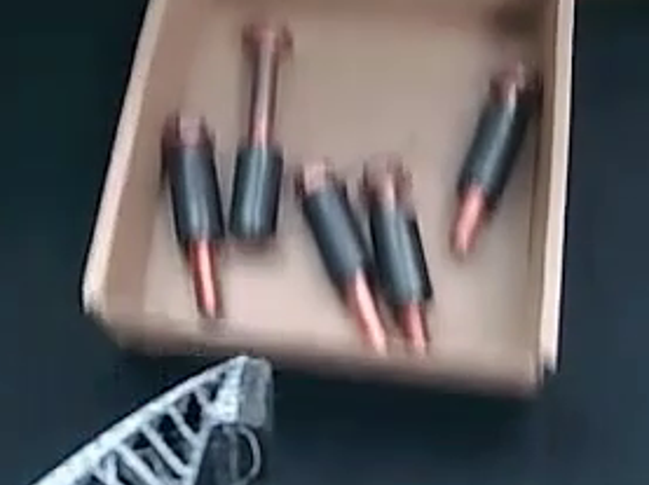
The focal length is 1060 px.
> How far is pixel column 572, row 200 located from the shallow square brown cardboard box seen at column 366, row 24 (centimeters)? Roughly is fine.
~11 cm
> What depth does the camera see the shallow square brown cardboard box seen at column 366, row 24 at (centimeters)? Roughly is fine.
44 cm from the camera.
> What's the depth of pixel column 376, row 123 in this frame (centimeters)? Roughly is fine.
43 cm from the camera.
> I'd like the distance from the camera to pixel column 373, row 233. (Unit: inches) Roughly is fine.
Maybe 16 in.
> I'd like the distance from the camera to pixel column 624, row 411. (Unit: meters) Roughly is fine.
Roughly 0.38 m from the viewpoint.
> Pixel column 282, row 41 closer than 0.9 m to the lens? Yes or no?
Yes
